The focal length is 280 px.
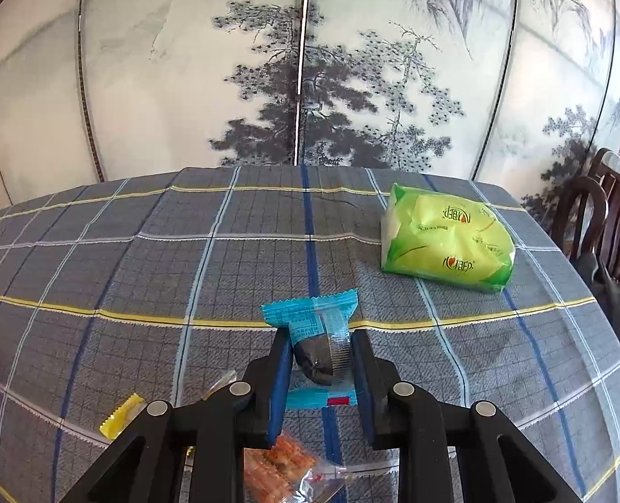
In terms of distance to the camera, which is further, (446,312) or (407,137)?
(407,137)

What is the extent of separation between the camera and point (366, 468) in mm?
126

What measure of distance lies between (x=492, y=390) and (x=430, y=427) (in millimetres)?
169

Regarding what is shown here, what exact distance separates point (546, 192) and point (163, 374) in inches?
43.28

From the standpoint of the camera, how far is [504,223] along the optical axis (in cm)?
35.3

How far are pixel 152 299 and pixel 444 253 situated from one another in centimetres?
26.5

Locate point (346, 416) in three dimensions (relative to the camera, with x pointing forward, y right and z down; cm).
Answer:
(15.4, 2.3, 10.7)

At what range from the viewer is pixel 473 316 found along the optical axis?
0.219 m

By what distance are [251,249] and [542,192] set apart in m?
0.972

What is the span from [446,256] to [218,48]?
513 millimetres

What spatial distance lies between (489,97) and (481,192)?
0.317m

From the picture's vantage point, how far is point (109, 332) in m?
0.186

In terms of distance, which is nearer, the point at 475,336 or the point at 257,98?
the point at 475,336

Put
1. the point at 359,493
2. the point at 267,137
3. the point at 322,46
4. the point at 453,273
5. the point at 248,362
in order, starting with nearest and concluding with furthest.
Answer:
1. the point at 359,493
2. the point at 248,362
3. the point at 453,273
4. the point at 322,46
5. the point at 267,137

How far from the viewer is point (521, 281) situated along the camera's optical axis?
0.257m

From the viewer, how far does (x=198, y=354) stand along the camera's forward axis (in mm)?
183

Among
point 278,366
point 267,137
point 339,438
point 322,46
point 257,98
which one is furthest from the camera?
point 267,137

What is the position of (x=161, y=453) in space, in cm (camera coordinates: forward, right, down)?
(4.7, -3.7, 4.9)

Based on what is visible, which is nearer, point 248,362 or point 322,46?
point 248,362

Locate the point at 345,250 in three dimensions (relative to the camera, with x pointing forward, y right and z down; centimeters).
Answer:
(27.7, 3.5, -0.1)

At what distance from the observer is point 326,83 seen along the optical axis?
1.509ft

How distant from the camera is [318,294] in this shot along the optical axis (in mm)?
234

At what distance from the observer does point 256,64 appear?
0.423m
